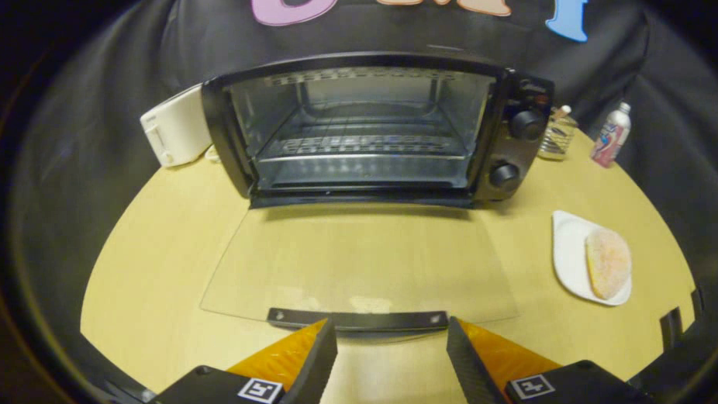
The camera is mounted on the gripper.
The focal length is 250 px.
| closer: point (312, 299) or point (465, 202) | point (312, 299) |
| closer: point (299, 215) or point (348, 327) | point (348, 327) |
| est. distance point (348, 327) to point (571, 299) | 246 mm |
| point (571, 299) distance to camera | 188 mm |
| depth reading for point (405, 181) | 290 mm |
